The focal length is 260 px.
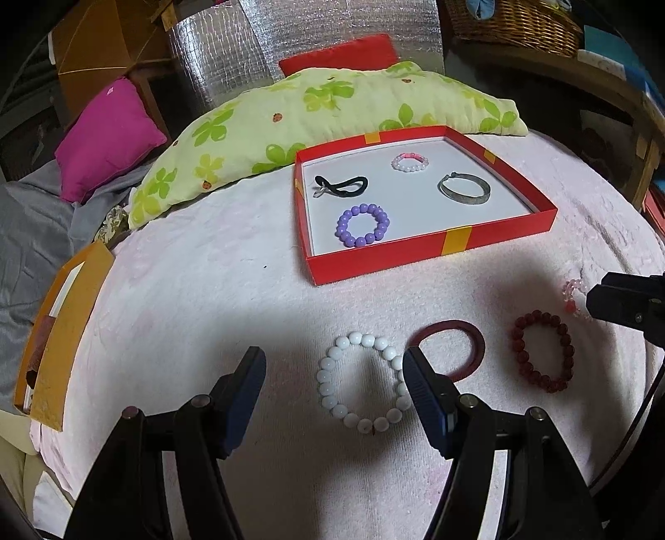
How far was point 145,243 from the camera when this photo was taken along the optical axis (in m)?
0.365

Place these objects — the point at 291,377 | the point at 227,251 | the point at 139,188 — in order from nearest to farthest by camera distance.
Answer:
the point at 291,377, the point at 227,251, the point at 139,188

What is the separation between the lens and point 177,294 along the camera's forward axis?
250mm

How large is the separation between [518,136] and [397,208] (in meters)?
0.459

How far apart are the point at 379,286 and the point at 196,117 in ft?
3.513

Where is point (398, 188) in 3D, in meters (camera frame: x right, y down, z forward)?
(0.079, -0.114, 0.280)

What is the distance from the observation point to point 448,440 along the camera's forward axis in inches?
2.53

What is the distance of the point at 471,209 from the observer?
0.237 meters

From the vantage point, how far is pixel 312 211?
0.285 m

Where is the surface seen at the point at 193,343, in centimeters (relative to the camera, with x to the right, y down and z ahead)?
(-12.6, 5.3, 20.4)

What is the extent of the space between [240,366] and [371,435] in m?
0.094

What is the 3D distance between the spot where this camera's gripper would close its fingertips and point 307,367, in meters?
0.052

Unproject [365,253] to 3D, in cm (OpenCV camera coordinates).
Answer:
(2.5, -2.5, 19.4)

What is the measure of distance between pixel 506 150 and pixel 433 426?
0.490 metres

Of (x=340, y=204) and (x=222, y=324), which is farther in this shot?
(x=340, y=204)

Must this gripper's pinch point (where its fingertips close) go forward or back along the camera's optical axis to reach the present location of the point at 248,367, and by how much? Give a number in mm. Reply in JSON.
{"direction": "back", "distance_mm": 31}

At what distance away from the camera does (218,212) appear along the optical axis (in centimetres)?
35.2

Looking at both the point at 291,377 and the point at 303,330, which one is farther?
the point at 303,330

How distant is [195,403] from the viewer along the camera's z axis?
0.234 feet

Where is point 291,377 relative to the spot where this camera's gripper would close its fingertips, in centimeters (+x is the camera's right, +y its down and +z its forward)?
(-2.8, 3.1, 4.0)

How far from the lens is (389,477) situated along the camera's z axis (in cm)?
11.9

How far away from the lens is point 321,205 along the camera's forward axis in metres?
0.289

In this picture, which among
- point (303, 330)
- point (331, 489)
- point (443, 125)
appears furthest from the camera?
point (443, 125)

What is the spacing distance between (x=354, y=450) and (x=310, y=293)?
129 millimetres

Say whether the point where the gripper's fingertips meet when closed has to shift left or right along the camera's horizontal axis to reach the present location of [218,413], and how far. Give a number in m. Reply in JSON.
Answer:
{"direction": "left", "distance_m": 0.037}

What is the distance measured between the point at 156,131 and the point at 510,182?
849mm

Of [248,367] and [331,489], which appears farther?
[331,489]
